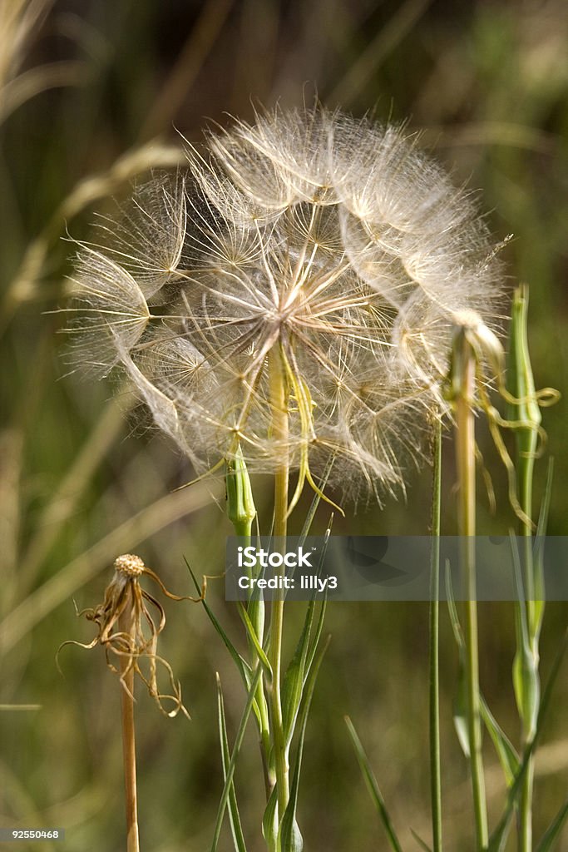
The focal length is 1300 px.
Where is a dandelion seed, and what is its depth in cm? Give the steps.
Position in the image: (293, 294)
Endpoints: (89, 332), (494, 257)
Span in pixels = sqrt((494 - 89)^2 + (332 - 257)^2) = 412 px
Actual span: about 9.8 cm
Depth = focal length * actual span / span in pixels = 1300 * 9.8 / 412 = 30.9 cm
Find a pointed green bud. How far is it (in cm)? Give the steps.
Position in the image: (522, 376)
Endpoints: (517, 289), (527, 451)
Span in pixels = sqrt((527 - 517)^2 + (451 - 289)^2) = 162 px
Actual span: about 3.3 cm
Depth = focal length * actual span / span in pixels = 1300 * 3.3 / 162 = 26.5 cm
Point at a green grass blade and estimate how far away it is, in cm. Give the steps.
Position in the image: (303, 662)
Endpoints: (287, 744), (329, 529)
Span in pixels = sqrt((329 - 287)^2 + (744 - 529)^2) = 219 px
Actual span: about 4.6 cm
Depth = focal length * actual span / span in pixels = 1300 * 4.6 / 219 = 27.3 cm
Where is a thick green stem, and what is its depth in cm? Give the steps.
Position in the image: (279, 542)
Endpoints: (279, 352), (279, 815)
Span in pixels = 815 - 352 = 463 px
Actual span: about 9.7 cm
Depth = focal length * actual span / span in pixels = 1300 * 9.7 / 463 = 27.2 cm
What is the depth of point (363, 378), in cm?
31.3
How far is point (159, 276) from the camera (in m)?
0.319
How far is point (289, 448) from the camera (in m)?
0.281
